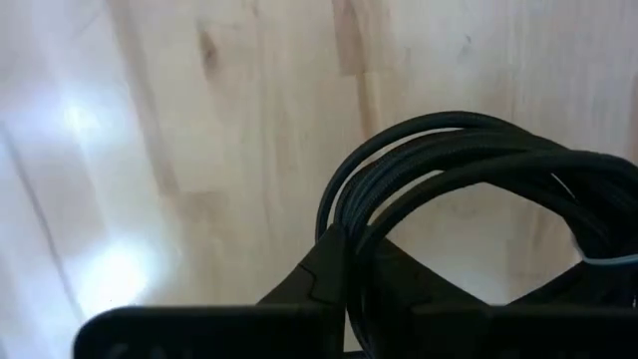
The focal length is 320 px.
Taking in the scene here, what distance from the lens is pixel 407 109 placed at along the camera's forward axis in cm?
15.6

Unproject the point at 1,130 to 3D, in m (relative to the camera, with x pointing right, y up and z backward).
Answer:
(-0.210, 0.034, -0.210)

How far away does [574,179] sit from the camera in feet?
0.296

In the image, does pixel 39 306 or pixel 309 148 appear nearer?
pixel 309 148

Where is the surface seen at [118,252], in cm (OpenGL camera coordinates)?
(-13.8, -4.8, -21.8)

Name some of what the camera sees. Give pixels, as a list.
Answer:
- black cable coil (469, 179)

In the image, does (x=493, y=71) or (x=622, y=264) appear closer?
(x=622, y=264)

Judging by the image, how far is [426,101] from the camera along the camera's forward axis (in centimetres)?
15.3

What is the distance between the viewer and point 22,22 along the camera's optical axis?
18.6cm

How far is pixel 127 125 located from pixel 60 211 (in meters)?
0.088

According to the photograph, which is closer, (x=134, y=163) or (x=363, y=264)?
(x=363, y=264)

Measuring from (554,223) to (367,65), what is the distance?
11.9 centimetres

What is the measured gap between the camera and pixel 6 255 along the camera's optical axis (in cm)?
24.0

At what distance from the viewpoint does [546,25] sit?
0.136 m

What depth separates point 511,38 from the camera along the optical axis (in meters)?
0.140

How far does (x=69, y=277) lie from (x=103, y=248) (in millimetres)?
45

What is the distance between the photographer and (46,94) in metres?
0.195

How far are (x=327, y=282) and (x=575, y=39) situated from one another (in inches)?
5.92
